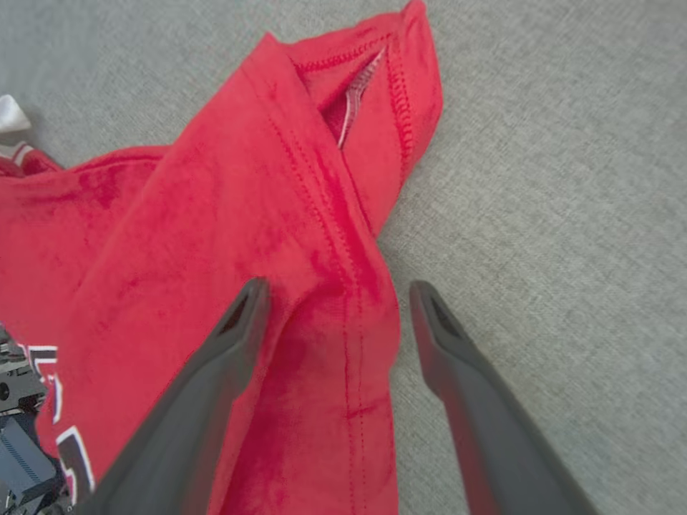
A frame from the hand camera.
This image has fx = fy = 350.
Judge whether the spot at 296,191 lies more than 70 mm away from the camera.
Yes.

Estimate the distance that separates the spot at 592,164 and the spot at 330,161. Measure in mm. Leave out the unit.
97

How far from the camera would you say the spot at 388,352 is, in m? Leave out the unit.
0.13

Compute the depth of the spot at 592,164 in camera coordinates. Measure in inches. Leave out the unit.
5

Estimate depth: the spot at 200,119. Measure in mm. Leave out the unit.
128

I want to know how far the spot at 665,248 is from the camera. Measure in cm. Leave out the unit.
13

